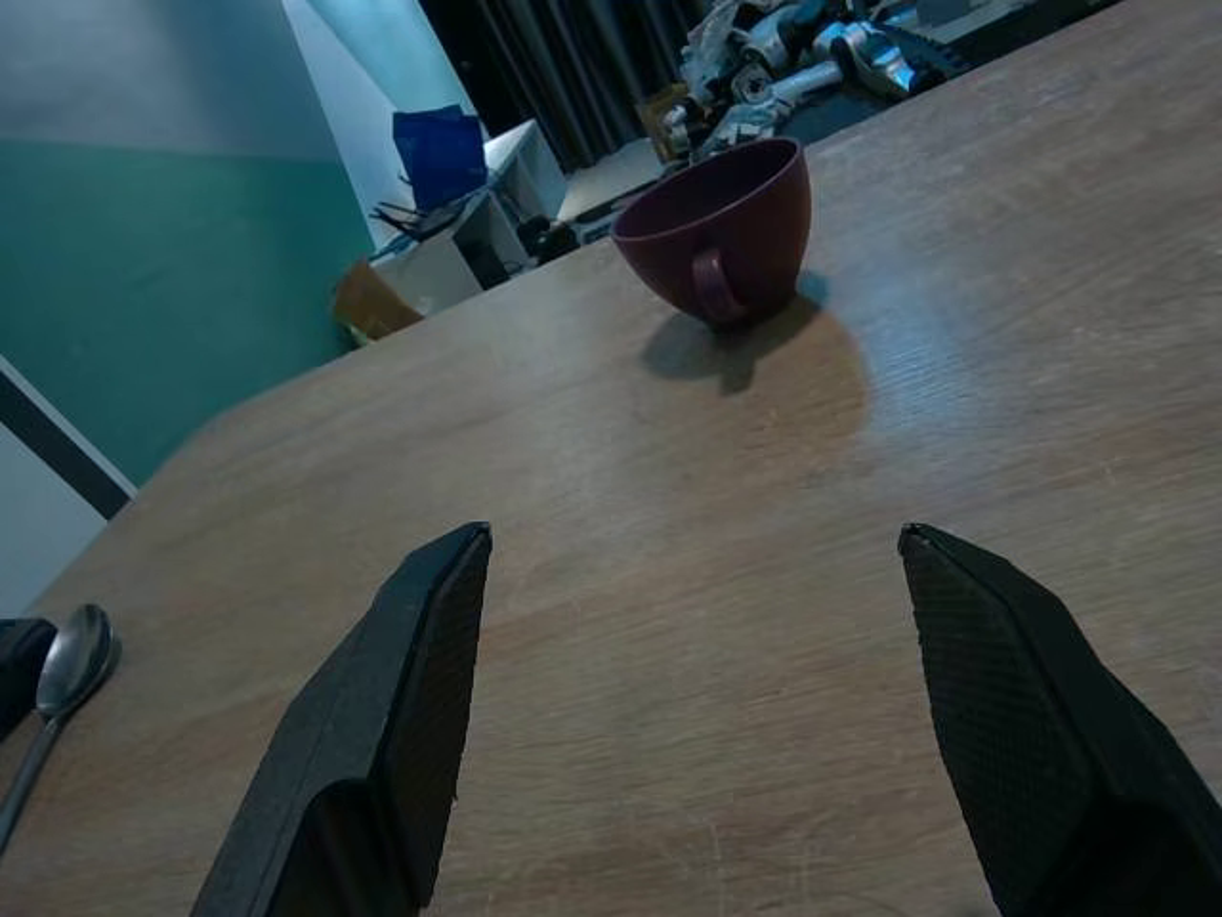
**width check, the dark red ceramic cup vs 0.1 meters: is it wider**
No

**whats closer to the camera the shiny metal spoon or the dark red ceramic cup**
The dark red ceramic cup

